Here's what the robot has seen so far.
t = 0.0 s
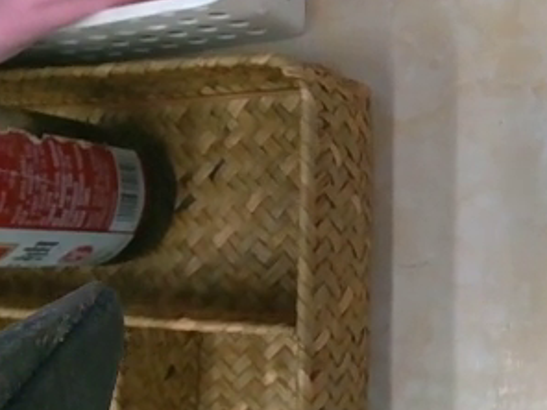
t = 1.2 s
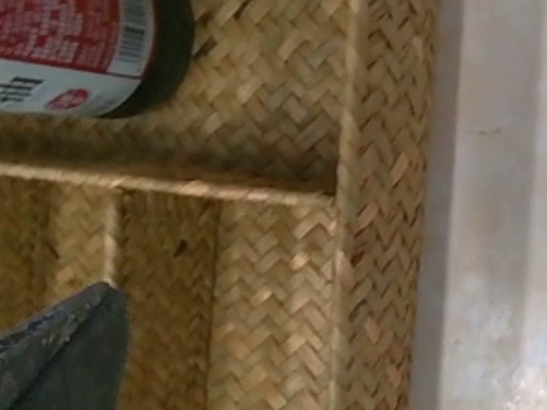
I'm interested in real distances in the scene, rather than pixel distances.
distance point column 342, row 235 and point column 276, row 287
85 millimeters.

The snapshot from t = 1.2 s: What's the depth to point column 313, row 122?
293 millimeters.

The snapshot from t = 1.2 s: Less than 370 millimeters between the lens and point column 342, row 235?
Yes.

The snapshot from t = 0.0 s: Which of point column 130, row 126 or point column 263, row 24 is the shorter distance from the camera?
Point column 263, row 24.

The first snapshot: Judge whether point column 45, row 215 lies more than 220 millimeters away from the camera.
Yes.

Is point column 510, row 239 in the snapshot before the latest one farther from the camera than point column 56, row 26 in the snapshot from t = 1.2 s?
Yes.

